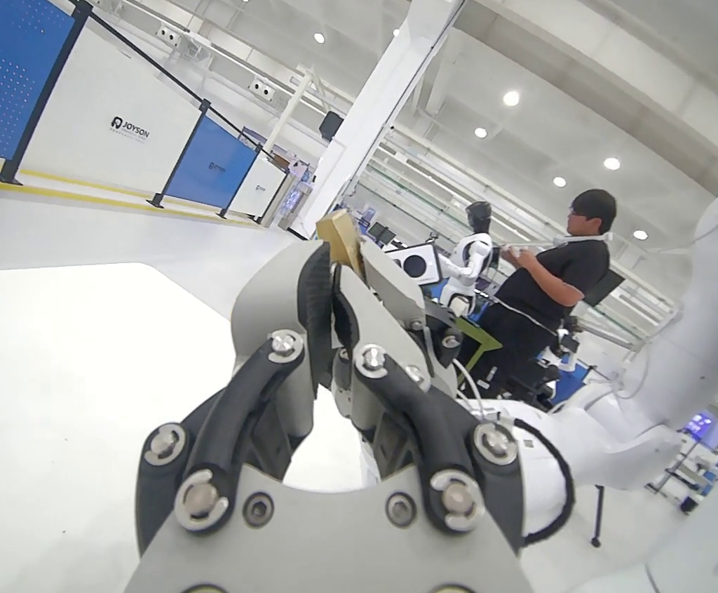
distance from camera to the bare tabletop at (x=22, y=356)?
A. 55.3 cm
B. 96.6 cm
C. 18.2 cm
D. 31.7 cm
D
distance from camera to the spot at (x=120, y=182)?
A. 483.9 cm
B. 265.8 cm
B
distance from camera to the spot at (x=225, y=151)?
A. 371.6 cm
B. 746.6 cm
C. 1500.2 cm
A
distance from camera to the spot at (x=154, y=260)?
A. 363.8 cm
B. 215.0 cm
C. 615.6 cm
B
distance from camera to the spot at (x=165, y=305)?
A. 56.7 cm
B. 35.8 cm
A
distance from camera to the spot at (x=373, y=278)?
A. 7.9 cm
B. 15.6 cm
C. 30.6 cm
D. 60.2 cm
B
